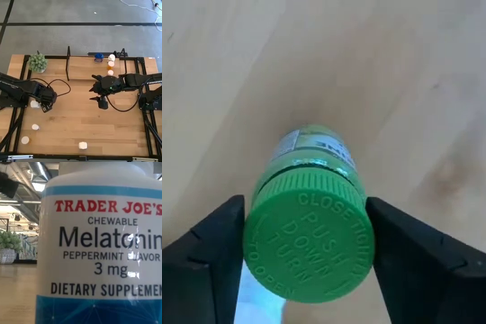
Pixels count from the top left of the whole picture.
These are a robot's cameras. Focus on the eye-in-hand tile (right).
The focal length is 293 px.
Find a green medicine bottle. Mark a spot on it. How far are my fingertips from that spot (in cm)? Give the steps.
Where the fingertips would meet: at (308, 216), depth ~ 11.0 cm
Green medicine bottle: at (308, 180), depth ~ 9.5 cm
Ahead = object depth - fingertip depth = 9.5 - 11.0 = -1.5 cm
Right of the fingertips ~ -0.1 cm
Down from the fingertips ~ -1.4 cm
Total distance = sqrt(ahead**2 + right**2 + down**2) = sqrt((-1.5)**2 + (-0.1)**2 + (-1.4)**2) = 2.1 cm
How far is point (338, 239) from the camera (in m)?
0.093
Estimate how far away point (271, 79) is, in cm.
19.0
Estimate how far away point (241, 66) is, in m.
0.189
